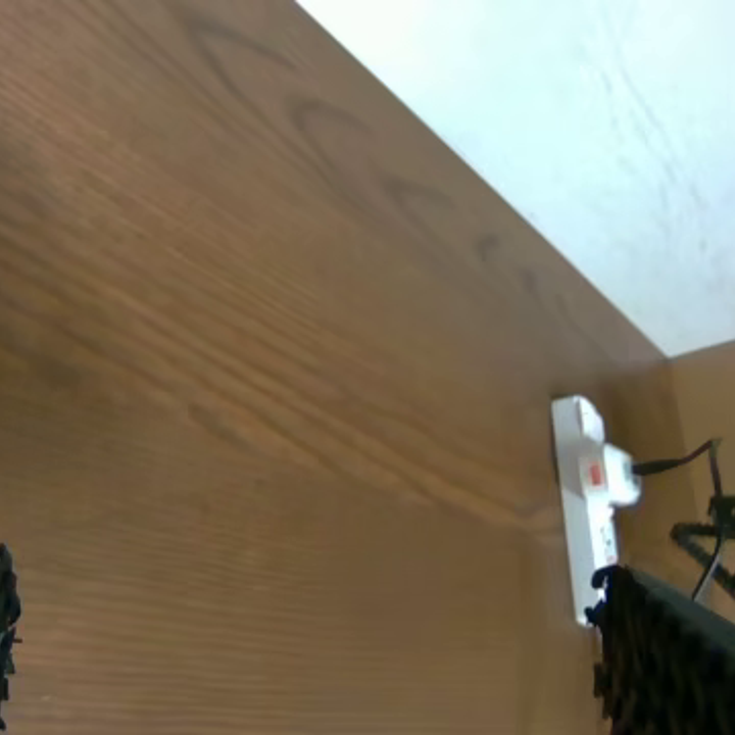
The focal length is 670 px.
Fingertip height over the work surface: 189 millimeters
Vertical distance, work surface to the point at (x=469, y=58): 66 millimeters
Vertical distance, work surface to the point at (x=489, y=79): 68 millimeters
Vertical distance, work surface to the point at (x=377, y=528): 0 millimeters
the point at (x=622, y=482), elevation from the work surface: 57 millimeters
